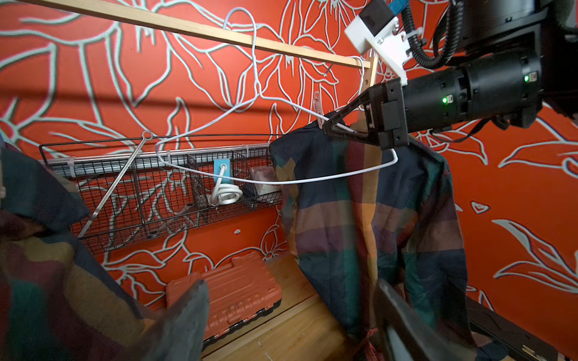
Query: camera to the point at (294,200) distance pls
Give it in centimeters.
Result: Approx. 46.0 cm
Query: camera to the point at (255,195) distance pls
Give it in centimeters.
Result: Approx. 50.7 cm
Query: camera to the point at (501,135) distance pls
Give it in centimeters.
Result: Approx. 56.8 cm
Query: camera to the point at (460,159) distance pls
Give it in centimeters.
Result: Approx. 65.0 cm
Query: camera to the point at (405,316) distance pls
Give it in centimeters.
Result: Approx. 7.0 cm
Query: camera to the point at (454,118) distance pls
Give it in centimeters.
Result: Approx. 20.5 cm
